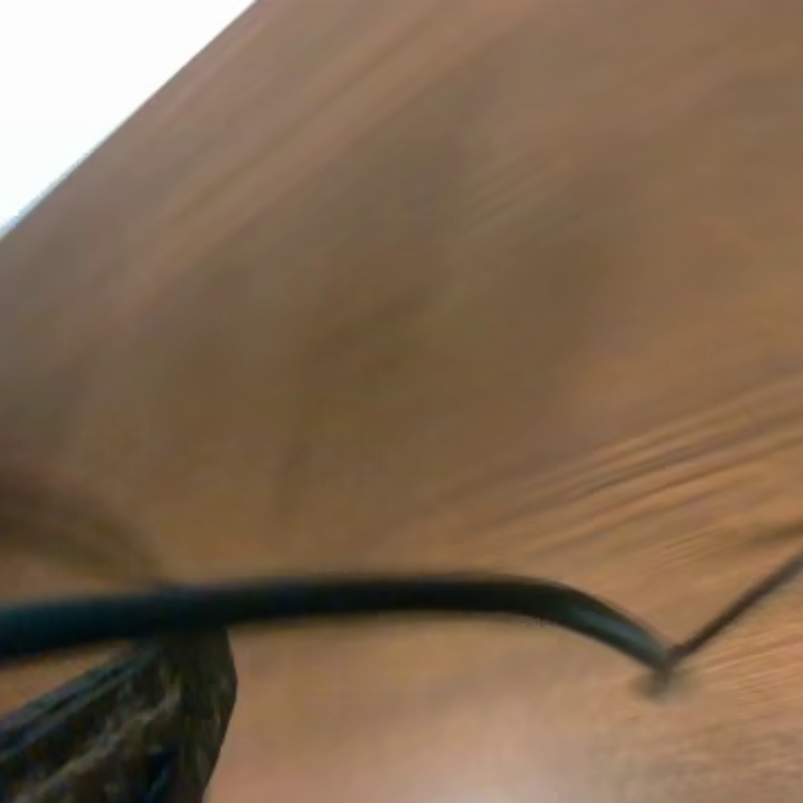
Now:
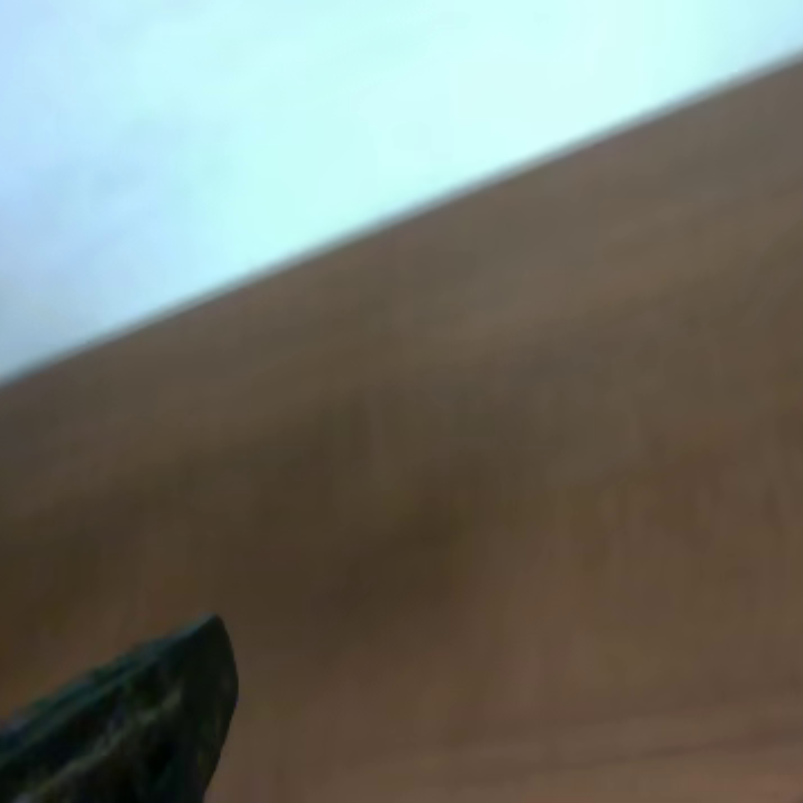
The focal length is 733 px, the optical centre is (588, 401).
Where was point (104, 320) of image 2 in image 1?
[29, 183]
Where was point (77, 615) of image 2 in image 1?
[107, 471]
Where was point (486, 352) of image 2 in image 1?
[408, 105]
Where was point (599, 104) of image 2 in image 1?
out of view
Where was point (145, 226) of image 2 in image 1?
[11, 58]
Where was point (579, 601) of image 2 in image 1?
[554, 340]
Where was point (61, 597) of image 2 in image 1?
[89, 458]
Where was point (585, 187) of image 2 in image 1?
out of view
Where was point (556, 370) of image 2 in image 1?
[483, 103]
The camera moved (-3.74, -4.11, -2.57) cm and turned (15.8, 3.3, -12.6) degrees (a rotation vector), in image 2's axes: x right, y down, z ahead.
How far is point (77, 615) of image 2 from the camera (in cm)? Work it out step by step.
In image 1: (107, 471)
Lens distortion: small
With the camera's turn undone = (107, 471) rotated by (-15.8, -3.3, 12.6) degrees = (-8, 566)
Shift in x = -8 - 77 = -85 px
Pixels from centre = -8 - 588 = -596 px
Depth = (focal length * move right - pixels from centre * move ahead) / shift = (733 * (-3.74) - (-596) * (-2.57)) / (-85) = (-2741.42 - 1531.72) / (-85) = -4273.14 / (-85) = 50.3 cm
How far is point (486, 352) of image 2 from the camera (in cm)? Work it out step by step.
In image 1: (408, 105)
Lens distortion: small
With the camera's turn undone = (408, 105) rotated by (-15.8, -3.3, 12.6) degrees = (422, 284)
Shift in y = 284 - 352 = -68 px
Pixels from centre = 284 - 401 = -117 px
Depth = (focal length * move down - pixels from centre * move ahead) / shift = (733 * (-4.11) - (-117) * (-2.57)) / (-68) = (-3012.63 - 300.69) / (-68) = -3313.32 / (-68) = 48.7 cm
